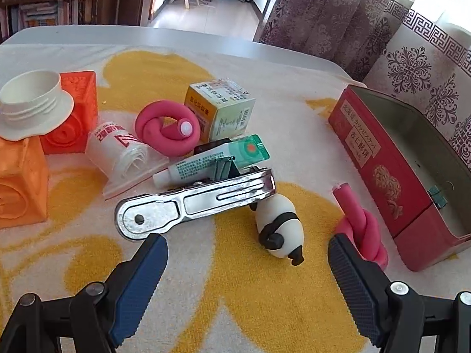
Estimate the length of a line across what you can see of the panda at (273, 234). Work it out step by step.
Real size ~ 3.2 cm
Edge pixels: (258, 241), (301, 223)
Size in the image = sqrt((301 - 258)**2 + (241 - 223)**2) = 47 px
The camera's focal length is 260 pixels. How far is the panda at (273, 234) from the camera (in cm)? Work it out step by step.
Distance = focal length * real size / size in the image = 260 * 3.2 / 47 = 17.7 cm
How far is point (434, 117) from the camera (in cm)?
44.4
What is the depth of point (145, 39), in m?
0.395
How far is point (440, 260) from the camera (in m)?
0.203
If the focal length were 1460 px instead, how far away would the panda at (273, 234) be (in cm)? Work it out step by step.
Distance = focal length * real size / size in the image = 1460 * 3.2 / 47 = 99.4 cm
